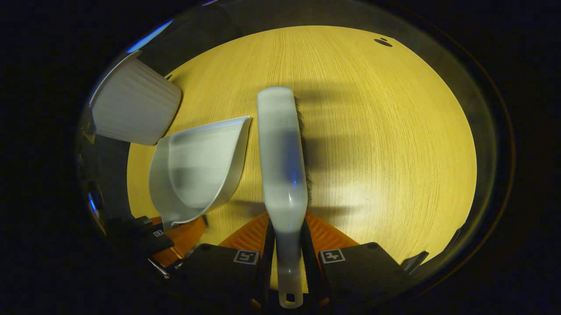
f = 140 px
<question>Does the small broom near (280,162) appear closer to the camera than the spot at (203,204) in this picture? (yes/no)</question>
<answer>Yes.</answer>
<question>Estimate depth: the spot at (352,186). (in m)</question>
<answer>0.144</answer>
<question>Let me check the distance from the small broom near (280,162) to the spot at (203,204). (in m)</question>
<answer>0.156</answer>
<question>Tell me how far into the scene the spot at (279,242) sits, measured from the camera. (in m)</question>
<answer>0.107</answer>
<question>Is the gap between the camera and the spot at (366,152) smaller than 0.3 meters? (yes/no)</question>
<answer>Yes.</answer>
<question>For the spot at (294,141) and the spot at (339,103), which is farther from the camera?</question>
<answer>spot at (339,103)</answer>
